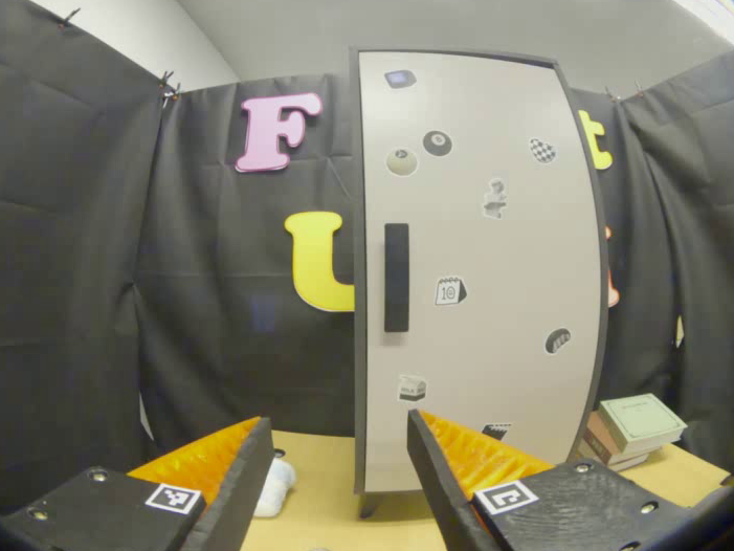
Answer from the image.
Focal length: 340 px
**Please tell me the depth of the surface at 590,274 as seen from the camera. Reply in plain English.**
From the viewpoint of this photo, the surface at 590,274 is 0.431 m away.

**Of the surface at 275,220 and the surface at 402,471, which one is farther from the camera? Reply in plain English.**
Comparing the surface at 402,471 with the surface at 275,220, the object at greater depth is the surface at 275,220.

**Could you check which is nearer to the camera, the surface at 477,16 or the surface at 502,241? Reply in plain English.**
The surface at 477,16 and the surface at 502,241 differ in depth, and the closer of them is the surface at 502,241.

